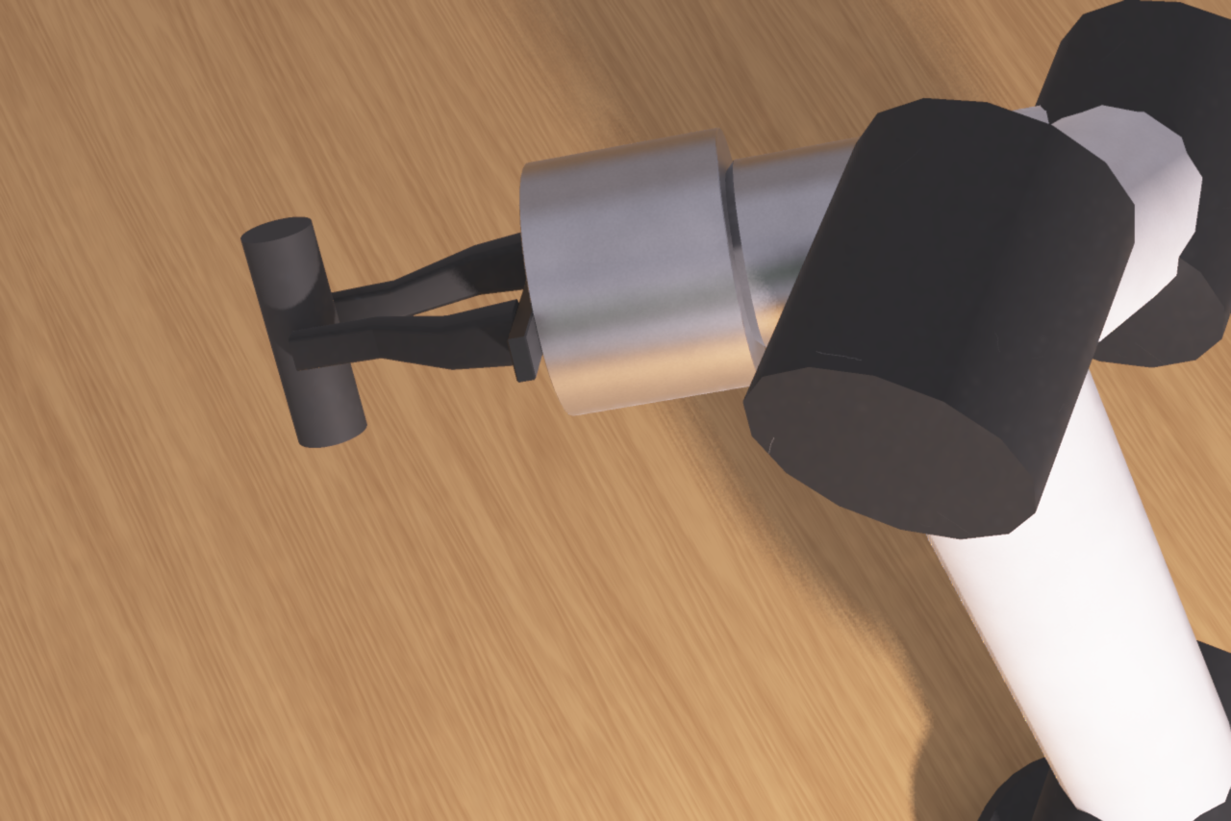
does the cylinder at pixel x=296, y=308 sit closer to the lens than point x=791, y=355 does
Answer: no
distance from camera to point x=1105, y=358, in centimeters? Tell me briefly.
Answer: Roughly 74.6 centimeters.
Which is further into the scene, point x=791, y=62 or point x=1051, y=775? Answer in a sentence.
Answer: Point x=791, y=62 lies farther out.
